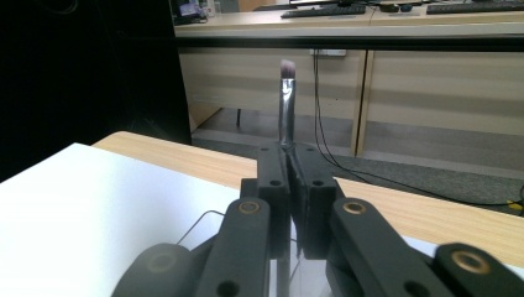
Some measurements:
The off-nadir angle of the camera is 58 deg.
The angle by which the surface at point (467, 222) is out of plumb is 90 deg.
